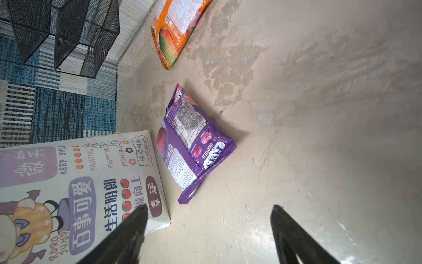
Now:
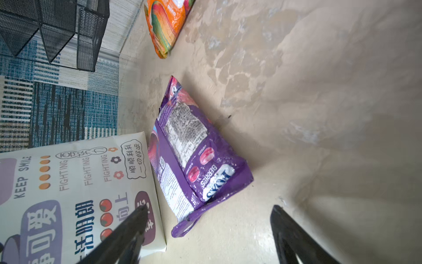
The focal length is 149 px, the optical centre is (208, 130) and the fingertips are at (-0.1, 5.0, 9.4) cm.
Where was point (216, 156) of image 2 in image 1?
[212, 137]
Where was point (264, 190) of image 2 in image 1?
[244, 157]
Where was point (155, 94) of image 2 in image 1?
[158, 98]
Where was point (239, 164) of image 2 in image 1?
[228, 140]
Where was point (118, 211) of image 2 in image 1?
[134, 189]
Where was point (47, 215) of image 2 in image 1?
[85, 186]
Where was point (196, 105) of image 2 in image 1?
[197, 105]
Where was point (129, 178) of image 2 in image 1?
[140, 165]
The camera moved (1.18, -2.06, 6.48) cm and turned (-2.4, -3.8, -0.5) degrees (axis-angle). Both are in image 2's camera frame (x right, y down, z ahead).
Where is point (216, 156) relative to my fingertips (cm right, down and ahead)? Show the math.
Match in image 1: (212, 137)
Lens distortion: small
With the camera's turn undone = (212, 137) rotated by (2.4, 3.8, 0.5) degrees = (222, 131)
Parallax in y = 131 - 156 = -25 px
Pixels from centre = 131 - 130 = 1 px
Depth = (focal length × move down - pixels from centre × move ahead) / parallax = (149 × (-2.06) - 1 × 6.48) / (-25) = (-306.94 - 6.48) / (-25) = -313.42 / (-25) = 12.5 cm
Right of the camera = (x - centre x) × depth / focal length = (216 - 208) × 12.5 / 149 = 0.7 cm
Down from the camera = (y - centre y) × depth / focal length = (156 - 130) × 12.5 / 149 = 2.2 cm
Offset = (right, down, depth) - fingertips = (0.7, 2.2, 12.5) - (-0.1, 5.0, 9.4) = (0.8, -2.8, 3.1) cm
Between the fingers? no
